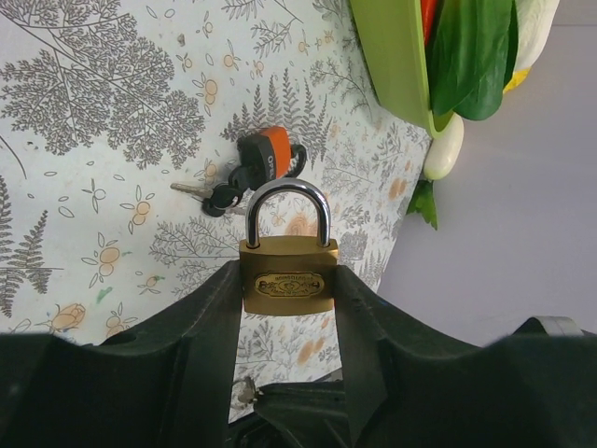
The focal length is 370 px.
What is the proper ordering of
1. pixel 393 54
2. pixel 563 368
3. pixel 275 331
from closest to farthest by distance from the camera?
1. pixel 563 368
2. pixel 393 54
3. pixel 275 331

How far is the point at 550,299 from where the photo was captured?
0.618m

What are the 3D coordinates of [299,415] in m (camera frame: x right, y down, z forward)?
(0.004, 0.095, 0.184)

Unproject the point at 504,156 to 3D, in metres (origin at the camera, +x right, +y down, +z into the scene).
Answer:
(0.398, -0.133, 0.678)

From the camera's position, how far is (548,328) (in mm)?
192

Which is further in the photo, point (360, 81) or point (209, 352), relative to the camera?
point (360, 81)

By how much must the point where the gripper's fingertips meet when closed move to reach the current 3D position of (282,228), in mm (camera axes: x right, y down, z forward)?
(-8, -17, 234)

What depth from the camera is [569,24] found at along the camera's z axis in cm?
64.3

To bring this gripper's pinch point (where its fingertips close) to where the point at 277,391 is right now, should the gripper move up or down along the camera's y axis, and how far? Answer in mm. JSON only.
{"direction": "down", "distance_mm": 65}

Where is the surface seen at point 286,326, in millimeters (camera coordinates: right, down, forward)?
(-6, 125, 465)

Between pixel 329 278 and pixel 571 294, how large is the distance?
0.656 meters

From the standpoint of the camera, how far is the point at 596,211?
1.969ft

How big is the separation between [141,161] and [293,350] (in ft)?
1.174

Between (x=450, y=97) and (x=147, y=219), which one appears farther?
(x=450, y=97)

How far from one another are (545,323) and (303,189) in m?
0.162

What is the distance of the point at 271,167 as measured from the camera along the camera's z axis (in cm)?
29.8

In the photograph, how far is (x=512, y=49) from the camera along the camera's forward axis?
0.349 m

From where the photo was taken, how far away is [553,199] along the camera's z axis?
2.071ft

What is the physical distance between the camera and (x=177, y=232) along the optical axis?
273 mm

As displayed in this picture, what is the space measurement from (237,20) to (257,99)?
6.0 cm

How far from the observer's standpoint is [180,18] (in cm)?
22.0

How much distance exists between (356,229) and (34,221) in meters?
0.425

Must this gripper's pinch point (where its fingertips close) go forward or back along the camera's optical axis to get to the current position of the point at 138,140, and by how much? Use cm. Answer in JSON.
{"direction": "forward", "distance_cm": 7.5}

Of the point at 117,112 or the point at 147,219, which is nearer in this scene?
the point at 117,112

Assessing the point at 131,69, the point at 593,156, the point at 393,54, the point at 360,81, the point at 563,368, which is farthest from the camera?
the point at 593,156

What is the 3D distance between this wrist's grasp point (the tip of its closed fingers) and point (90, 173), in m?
0.136

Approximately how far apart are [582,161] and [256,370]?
0.634 m
